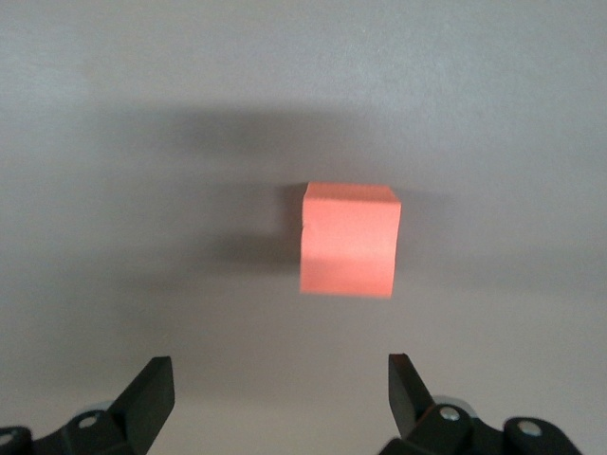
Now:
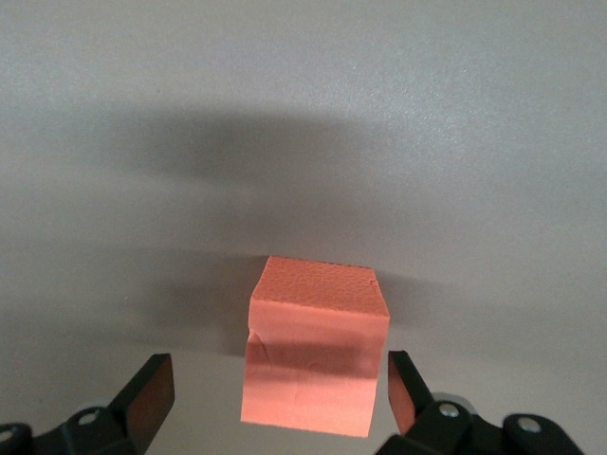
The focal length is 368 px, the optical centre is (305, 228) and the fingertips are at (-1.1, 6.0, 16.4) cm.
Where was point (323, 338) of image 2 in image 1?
[357, 222]
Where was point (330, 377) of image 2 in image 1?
[364, 249]
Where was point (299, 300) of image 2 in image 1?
[337, 198]
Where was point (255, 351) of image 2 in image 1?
[308, 235]
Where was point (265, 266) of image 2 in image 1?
[308, 185]
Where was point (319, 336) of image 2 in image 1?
[352, 220]
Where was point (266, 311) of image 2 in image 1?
[314, 206]
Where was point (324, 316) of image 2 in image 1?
[355, 206]
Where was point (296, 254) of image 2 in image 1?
[329, 179]
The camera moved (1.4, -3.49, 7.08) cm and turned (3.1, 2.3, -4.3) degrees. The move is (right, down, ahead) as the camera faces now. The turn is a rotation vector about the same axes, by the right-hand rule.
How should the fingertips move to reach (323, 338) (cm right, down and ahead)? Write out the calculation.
Same point in image 1: (357, 222)
Lens distortion: small
Without the rotation = (357, 222) rotated by (-3.1, -2.3, 4.3) degrees = (342, 245)
Shift in y = 245 − 338 = -93 px
Pixels from centre = 245 − 228 = 17 px
Depth = (focal length × move down − pixels from centre × move ahead) ÷ shift = (368 × (-3.49) − 17 × 7.08) ÷ (-93) = (-1284.32 − 120.36) ÷ (-93) = -1404.68 ÷ (-93) = 15.1 cm
Right of the camera = (x − centre x) × depth ÷ focal length = (323 − 305) × 15.1 ÷ 368 = 0.7 cm
Down from the camera = (y − centre y) × depth ÷ focal length = (338 − 228) × 15.1 ÷ 368 = 4.5 cm
From the fingertips = (right, down, depth) − fingertips = (0.7, 4.5, 15.1) − (-1.1, 6.0, 16.4) = (1.8, -1.5, -1.3) cm
Is that point where the fingertips would close? maybe
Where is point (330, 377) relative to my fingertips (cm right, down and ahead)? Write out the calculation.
Same point in image 1: (364, 249)
Lens distortion: small
Without the rotation = (364, 249) rotated by (-3.1, -2.3, 4.3) degrees = (347, 273)
Shift in y = 273 − 377 = -104 px
Pixels from centre = 273 − 228 = 45 px
Depth = (focal length × move down − pixels from centre × move ahead) ÷ shift = (368 × (-3.49) − 45 × 7.08) ÷ (-104) = (-1284.32 − 318.6) ÷ (-104) = -1602.92 ÷ (-104) = 15.4 cm
Right of the camera = (x − centre x) × depth ÷ focal length = (330 − 305) × 15.4 ÷ 368 = 1.0 cm
Down from the camera = (y − centre y) × depth ÷ focal length = (377 − 228) × 15.4 ÷ 368 = 6.2 cm
From the fingertips = (right, down, depth) − fingertips = (1.0, 6.2, 15.4) − (-1.1, 6.0, 16.4) = (2.1, 0.2, -1.0) cm
Is that point where the fingertips would close? maybe
